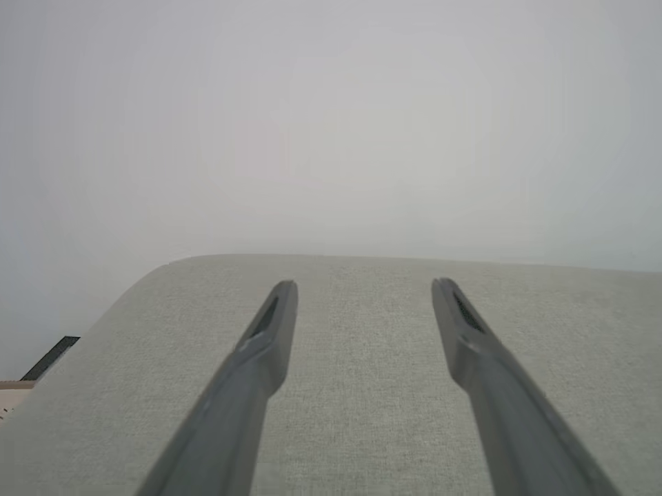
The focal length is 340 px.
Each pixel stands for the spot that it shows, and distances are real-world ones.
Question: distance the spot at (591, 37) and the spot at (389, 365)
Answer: 543 mm.

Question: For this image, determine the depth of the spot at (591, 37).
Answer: 436 mm.

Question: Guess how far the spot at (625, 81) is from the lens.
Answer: 461 mm.

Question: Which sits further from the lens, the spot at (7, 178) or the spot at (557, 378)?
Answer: The spot at (7, 178).

